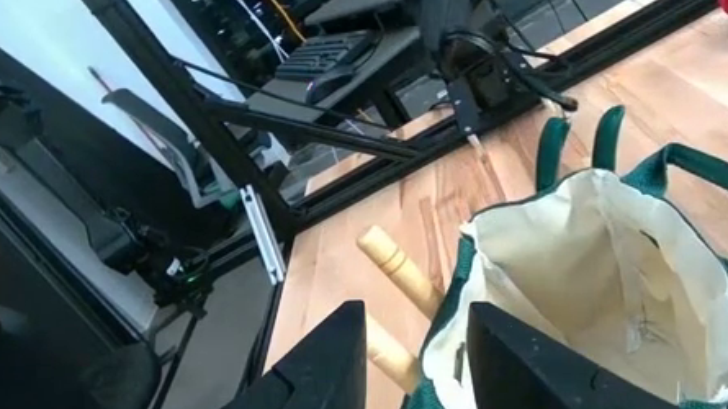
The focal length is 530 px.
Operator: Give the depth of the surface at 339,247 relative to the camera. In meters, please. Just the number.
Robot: 0.717
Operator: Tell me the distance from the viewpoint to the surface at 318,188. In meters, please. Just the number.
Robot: 0.872
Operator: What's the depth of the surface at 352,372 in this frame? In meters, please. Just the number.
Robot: 0.079
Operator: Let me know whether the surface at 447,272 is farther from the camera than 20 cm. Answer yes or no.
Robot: Yes.
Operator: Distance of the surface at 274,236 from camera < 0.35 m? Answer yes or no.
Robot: No.
